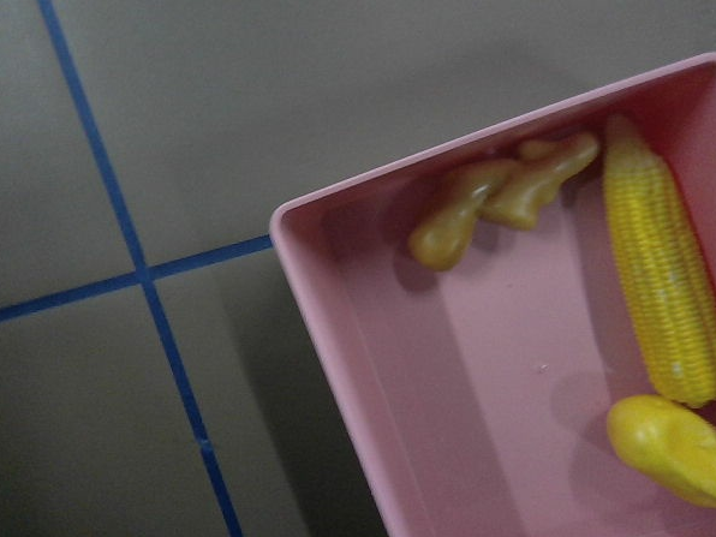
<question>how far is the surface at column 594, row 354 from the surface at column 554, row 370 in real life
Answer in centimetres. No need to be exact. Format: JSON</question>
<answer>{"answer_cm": 3}</answer>
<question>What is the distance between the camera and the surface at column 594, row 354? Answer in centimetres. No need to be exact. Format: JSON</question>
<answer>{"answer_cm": 38}</answer>
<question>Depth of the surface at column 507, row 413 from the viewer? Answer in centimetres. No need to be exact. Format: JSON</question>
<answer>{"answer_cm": 40}</answer>
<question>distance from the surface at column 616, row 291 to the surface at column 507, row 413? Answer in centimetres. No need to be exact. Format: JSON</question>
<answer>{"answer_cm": 11}</answer>
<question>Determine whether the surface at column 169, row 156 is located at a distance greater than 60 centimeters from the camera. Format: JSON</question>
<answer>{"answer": false}</answer>
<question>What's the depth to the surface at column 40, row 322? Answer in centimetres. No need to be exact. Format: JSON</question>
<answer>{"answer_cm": 42}</answer>
